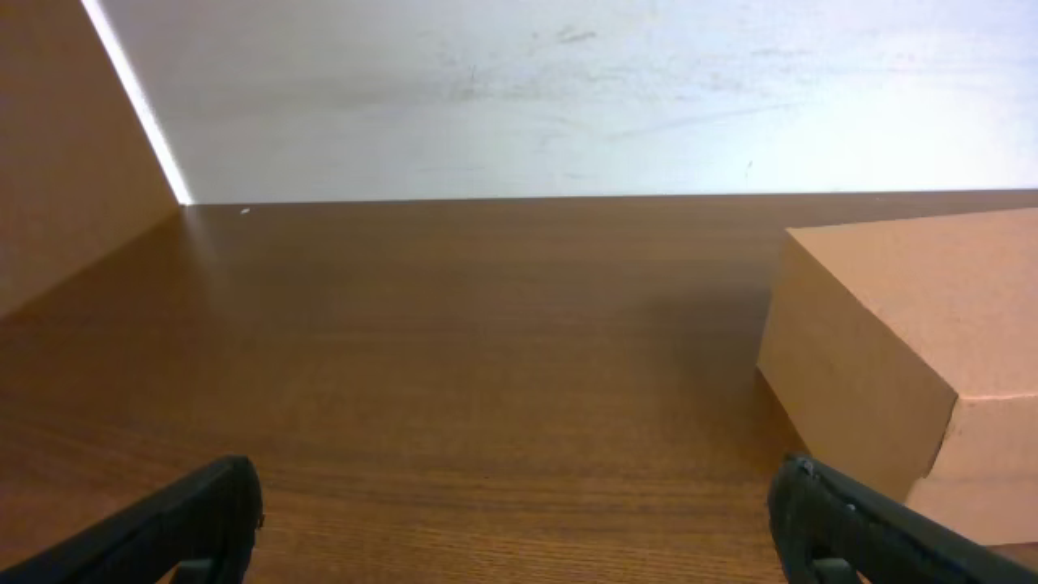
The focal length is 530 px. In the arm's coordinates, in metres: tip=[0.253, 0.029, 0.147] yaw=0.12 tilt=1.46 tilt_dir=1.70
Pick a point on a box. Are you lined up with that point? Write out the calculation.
Box: pixel (899, 362)
Going straight down, the gripper lands: below the picture
Offset right in the picture ≈ 0.147 m
Offset up in the picture ≈ 0.101 m
Picture right, in the arm's axes = (cos(yaw), sin(yaw)) = (cos(0.12), sin(0.12)) = (0.993, 0.120)
Picture up, in the arm's axes = (-sin(yaw), cos(yaw)) = (-0.120, 0.993)
Move = offset right × picture right + offset up × picture up = 0.147 × (0.993, 0.120) + 0.101 × (-0.120, 0.993) = (0.134, 0.118) m
New position = tip + move = (0.253, 0.029) + (0.134, 0.118) = (0.387, 0.147) m
Distance to move = √(0.134² + 0.118²) = 0.179 m
Lined up (within 0.02 m)? 0.179 ≥ 0.02, so no
